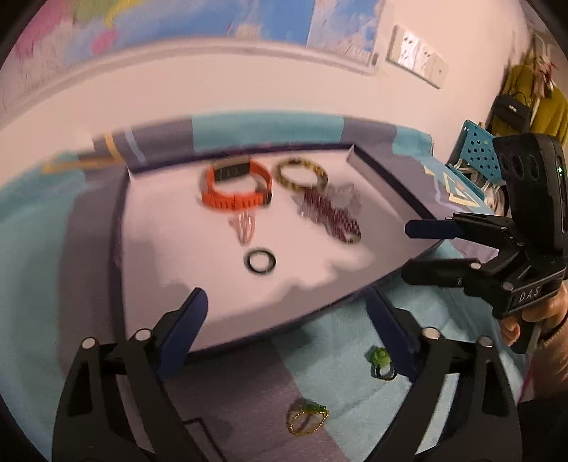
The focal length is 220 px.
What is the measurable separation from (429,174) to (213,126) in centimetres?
40.4

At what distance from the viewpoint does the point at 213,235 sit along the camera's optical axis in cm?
17.5

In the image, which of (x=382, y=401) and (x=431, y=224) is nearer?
(x=382, y=401)

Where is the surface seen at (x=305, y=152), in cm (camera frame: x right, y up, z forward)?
(2.6, 9.9, 26.8)

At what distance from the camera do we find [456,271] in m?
0.100

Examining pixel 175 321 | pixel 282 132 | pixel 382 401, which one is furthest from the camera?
pixel 282 132

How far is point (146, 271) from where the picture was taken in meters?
0.139

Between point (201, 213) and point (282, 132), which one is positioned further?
point (282, 132)

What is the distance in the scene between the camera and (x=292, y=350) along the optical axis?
0.413 feet

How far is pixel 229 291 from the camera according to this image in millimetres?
145

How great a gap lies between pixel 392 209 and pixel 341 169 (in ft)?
0.292

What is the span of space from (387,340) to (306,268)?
0.096m

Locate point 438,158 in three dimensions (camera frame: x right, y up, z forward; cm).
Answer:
(57.8, 26.7, 64.4)

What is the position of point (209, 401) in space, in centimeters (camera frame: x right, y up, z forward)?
(-4.4, -10.1, 9.3)

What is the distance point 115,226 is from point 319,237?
0.174m

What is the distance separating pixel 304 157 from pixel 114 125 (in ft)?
0.861

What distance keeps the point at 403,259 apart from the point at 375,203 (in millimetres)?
82

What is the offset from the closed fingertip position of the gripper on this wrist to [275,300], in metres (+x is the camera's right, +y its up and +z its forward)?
(-0.007, -0.014, 0.016)

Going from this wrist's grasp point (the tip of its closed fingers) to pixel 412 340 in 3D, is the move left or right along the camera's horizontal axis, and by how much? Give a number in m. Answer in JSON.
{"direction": "right", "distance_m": 0.049}

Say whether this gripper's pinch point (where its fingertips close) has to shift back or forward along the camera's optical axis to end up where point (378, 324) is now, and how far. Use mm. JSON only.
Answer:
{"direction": "back", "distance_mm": 39}

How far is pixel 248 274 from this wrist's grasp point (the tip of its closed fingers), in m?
0.038

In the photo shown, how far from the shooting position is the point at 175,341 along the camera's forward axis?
0.231ft

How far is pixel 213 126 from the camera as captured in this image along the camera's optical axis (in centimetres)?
25.6

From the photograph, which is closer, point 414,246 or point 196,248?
point 196,248

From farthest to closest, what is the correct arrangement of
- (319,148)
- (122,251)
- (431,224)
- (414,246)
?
(319,148) → (414,246) → (431,224) → (122,251)

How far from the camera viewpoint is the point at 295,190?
0.761 feet

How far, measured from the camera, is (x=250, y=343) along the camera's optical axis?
0.373 ft
